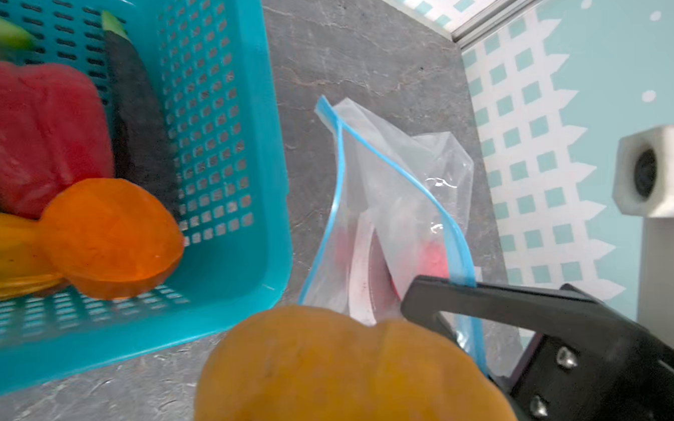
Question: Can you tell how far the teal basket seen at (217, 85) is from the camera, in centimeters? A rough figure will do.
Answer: 22

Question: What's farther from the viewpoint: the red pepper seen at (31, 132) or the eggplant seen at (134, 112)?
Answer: eggplant

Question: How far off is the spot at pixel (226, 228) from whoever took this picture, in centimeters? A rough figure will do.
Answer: 22

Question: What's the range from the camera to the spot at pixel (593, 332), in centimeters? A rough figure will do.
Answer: 11

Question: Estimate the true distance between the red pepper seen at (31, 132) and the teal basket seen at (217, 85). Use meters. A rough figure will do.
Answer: 0.09

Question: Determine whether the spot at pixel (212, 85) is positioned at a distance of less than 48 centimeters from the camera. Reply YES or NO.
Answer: YES.

